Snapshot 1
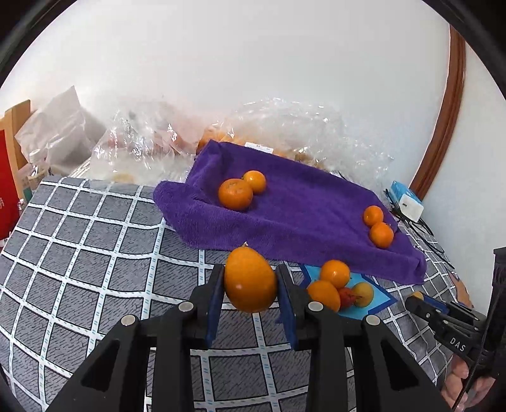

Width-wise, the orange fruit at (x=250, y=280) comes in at 2.9 centimetres.
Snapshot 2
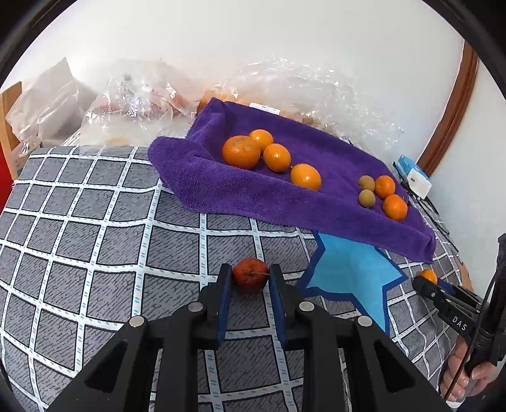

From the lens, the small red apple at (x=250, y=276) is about 11.1 centimetres away.
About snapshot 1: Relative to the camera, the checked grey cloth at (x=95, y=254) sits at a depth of 13.5 centimetres.
